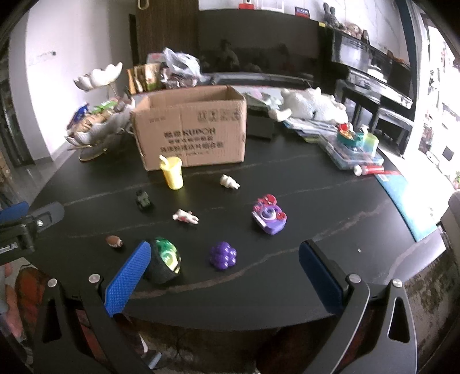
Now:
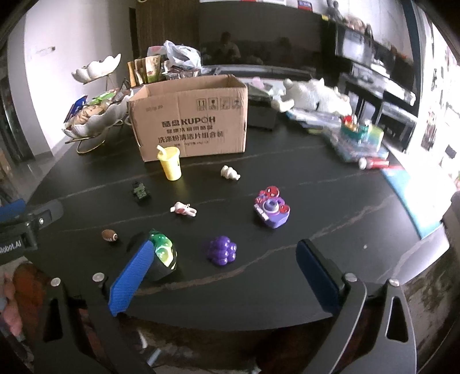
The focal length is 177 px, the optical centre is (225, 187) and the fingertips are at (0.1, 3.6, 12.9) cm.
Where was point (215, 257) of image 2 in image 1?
[216, 262]
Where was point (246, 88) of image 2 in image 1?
[244, 100]
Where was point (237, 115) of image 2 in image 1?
[236, 126]
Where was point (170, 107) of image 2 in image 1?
[172, 118]
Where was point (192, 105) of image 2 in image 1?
[193, 117]
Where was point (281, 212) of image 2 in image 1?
[278, 219]
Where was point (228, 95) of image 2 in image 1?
[227, 108]
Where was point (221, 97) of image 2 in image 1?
[221, 110]
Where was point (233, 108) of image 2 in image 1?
[232, 120]
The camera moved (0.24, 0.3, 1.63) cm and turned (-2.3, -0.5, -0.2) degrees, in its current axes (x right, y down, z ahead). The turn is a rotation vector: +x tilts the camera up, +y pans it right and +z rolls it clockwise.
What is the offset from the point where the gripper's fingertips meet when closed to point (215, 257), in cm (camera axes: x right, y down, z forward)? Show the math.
In image 1: (216, 262)
Lens distortion: small
Corrected for the turn = (216, 262) rotated by (2.3, 0.5, 0.2) degrees = (217, 254)
Disparity in y = 254 - 257 = -3 px, too small to triangulate
Estimated depth ~ 21.0 cm
Right of the camera ~ -1.4 cm
Down from the camera ~ 8.8 cm
From the fingertips = (right, down, depth) - fingertips = (-1.4, 8.8, 21.0) - (0.1, 3.6, 12.9) = (-1.5, 5.2, 8.1) cm
Between the fingers? no
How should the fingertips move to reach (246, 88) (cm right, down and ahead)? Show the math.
In image 1: (244, 100)
Lens distortion: too large to triangulate
Estimated depth ~ 28.3 cm
Right of the camera ~ 3.7 cm
Down from the camera ~ -17.9 cm
From the fingertips = (right, down, depth) - fingertips = (3.7, -17.9, 28.3) - (0.1, 3.6, 12.9) = (3.6, -21.5, 15.4) cm
Between the fingers? no
